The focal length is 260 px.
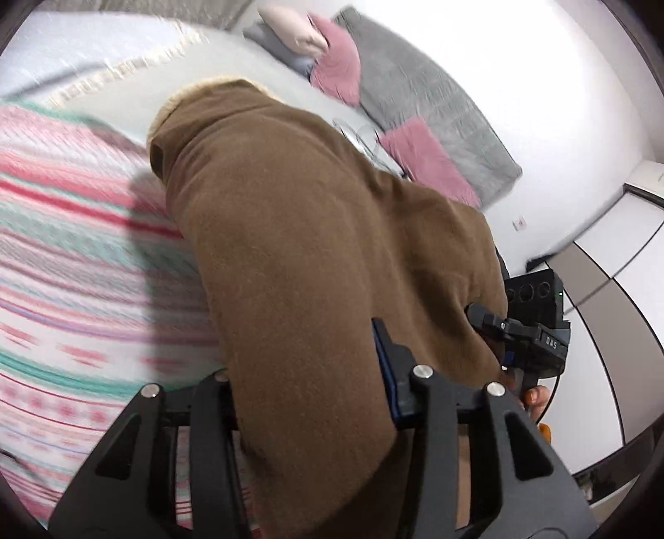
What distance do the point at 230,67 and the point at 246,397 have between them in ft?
2.83

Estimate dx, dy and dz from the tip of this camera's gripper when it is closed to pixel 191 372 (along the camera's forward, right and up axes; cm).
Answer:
(2.6, -9.6, -4.4)

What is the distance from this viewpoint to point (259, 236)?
0.286ft

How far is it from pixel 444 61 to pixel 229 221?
6.759 feet

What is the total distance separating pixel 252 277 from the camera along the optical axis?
82 mm

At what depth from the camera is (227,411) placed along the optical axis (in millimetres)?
68

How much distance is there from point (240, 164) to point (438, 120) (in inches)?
69.48

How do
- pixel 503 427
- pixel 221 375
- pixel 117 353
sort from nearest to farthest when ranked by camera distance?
pixel 503 427, pixel 221 375, pixel 117 353

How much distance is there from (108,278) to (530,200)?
2.05 meters

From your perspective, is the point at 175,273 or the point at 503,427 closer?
the point at 503,427

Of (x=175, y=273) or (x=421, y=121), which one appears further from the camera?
(x=421, y=121)

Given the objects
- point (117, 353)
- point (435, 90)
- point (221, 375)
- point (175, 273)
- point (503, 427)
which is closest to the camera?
point (503, 427)

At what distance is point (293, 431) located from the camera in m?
0.06

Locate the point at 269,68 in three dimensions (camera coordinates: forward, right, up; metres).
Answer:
(0.827, -0.226, 0.830)

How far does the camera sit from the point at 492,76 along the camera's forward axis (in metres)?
1.13

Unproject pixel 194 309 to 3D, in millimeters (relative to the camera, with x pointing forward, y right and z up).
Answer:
(181, -102, -36)

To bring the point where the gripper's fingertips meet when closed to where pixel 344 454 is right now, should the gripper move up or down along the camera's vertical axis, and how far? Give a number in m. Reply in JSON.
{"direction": "down", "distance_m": 0.023}

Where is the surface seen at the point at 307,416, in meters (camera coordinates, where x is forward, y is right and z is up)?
(0.066, -0.005, -0.045)

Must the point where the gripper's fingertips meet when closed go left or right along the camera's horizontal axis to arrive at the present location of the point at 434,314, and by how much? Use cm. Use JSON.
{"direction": "right", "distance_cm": 7.0}

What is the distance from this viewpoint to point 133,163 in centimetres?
18.7

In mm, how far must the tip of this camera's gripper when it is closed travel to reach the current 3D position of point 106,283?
159

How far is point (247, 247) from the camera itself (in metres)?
0.09

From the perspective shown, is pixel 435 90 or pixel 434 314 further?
pixel 435 90

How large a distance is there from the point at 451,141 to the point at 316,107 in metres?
1.04

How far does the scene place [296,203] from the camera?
0.10 metres

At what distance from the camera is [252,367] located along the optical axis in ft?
0.24
